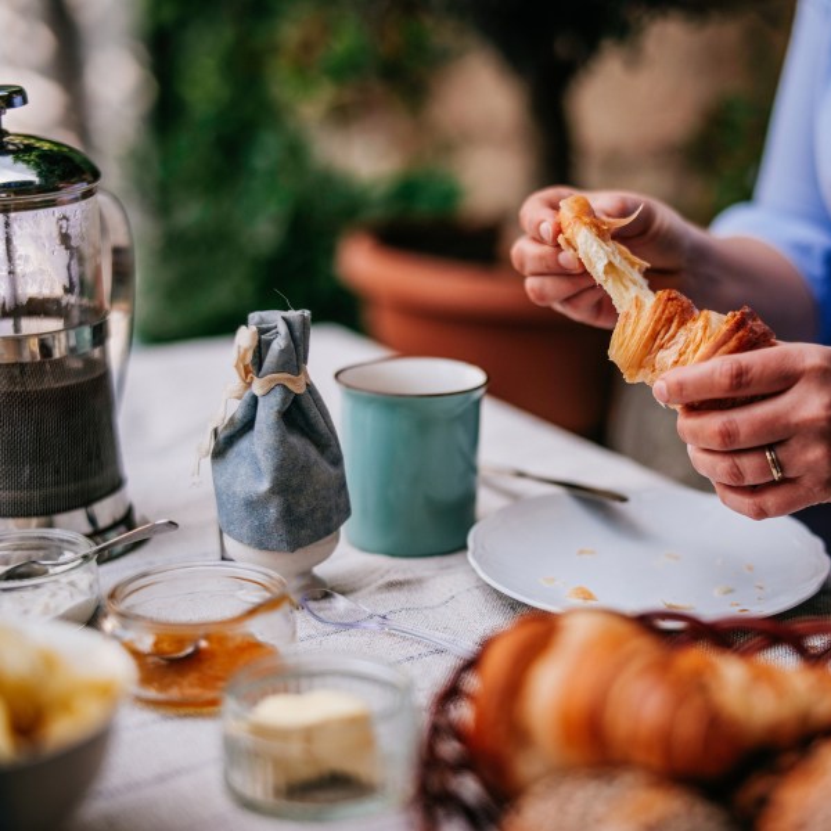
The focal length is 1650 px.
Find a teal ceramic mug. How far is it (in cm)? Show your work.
Location: (410, 453)
Edge pixels: (409, 556), (413, 356)
Size in the image = sqrt((413 - 409)^2 + (556 - 356)^2) = 200 px
Physical size: about 10.9 cm
Distance from the camera = focal length * physical size / size in the image = 1650 * 10.9 / 200 = 89.9 cm
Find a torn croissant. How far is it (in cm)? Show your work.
Location: (650, 312)
Edge pixels: (558, 220), (713, 356)
Size in the image = sqrt((713 - 558)^2 + (356 - 220)^2) = 206 px
Physical size: about 10.6 cm
Distance from the camera = focal length * physical size / size in the image = 1650 * 10.6 / 206 = 84.9 cm
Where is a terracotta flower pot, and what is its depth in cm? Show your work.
Location: (481, 327)
Edge pixels: (337, 252), (608, 396)
Size in the image = sqrt((608 - 337)^2 + (396 - 252)^2) = 307 px
Physical size: about 33.0 cm
Distance from the camera = focal length * physical size / size in the image = 1650 * 33.0 / 307 = 177.4 cm
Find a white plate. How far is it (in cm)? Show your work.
Location: (647, 554)
Edge pixels: (470, 546), (830, 565)
Size in the image = sqrt((830 - 470)^2 + (565 - 546)^2) = 361 px
Physical size: about 19.6 cm
Distance from the camera = focal length * physical size / size in the image = 1650 * 19.6 / 361 = 89.6 cm
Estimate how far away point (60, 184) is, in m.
0.839
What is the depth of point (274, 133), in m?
2.305
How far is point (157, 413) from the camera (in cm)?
112.0
